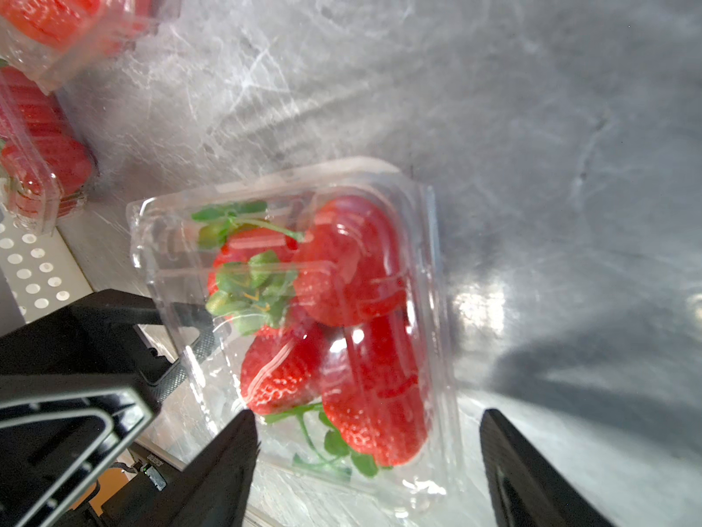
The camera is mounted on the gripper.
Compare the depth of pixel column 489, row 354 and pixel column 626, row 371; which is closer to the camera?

Pixel column 626, row 371.

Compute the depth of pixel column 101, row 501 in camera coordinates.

Around 16.7in.

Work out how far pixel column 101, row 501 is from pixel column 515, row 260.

Around 23.3in.

